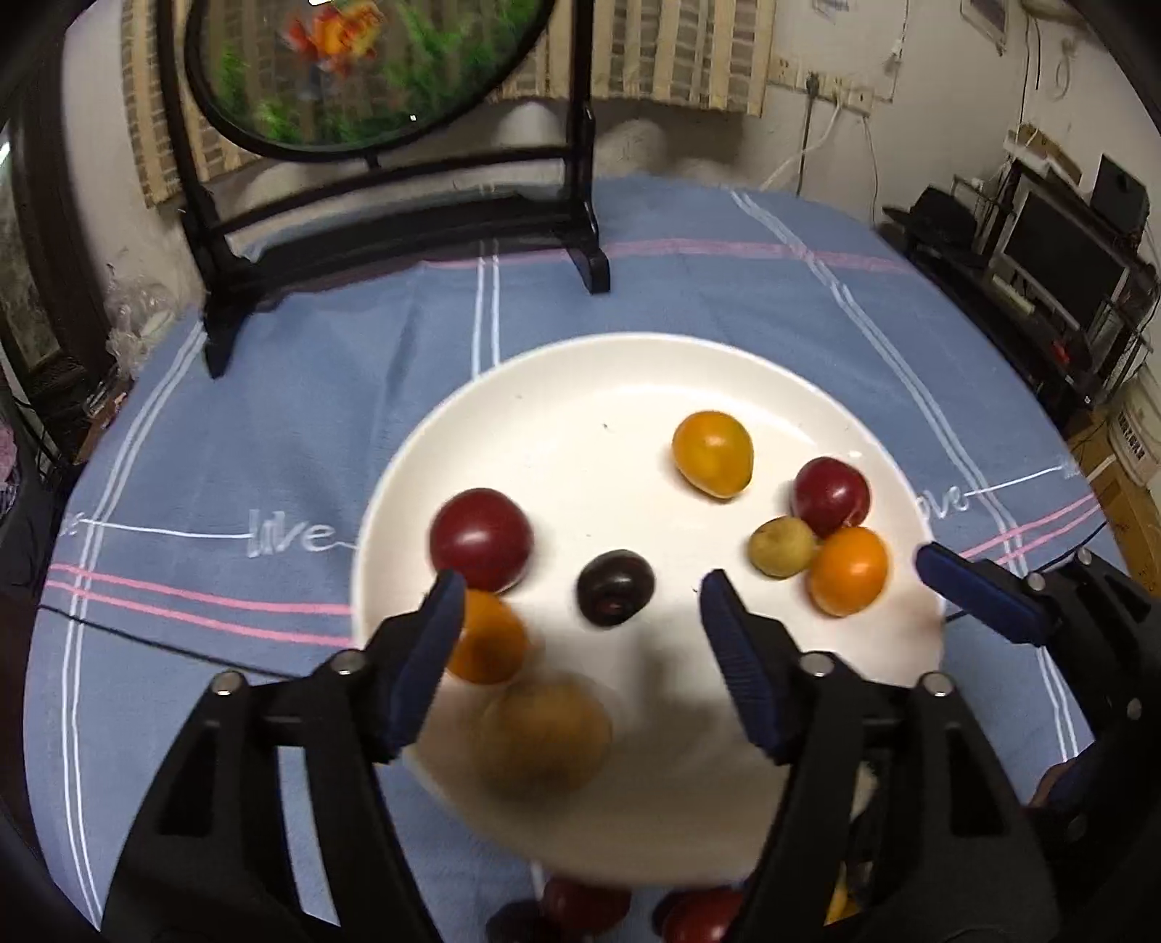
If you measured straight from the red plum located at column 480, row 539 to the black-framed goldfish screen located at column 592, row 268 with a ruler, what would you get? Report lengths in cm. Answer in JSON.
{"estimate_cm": 25.6}
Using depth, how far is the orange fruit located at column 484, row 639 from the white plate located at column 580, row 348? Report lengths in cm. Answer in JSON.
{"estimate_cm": 15.7}
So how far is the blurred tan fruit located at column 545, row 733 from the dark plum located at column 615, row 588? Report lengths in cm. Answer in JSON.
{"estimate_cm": 6.0}
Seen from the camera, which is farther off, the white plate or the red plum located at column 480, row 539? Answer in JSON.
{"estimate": "white plate"}
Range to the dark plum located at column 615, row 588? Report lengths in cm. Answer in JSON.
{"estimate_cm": 16.0}
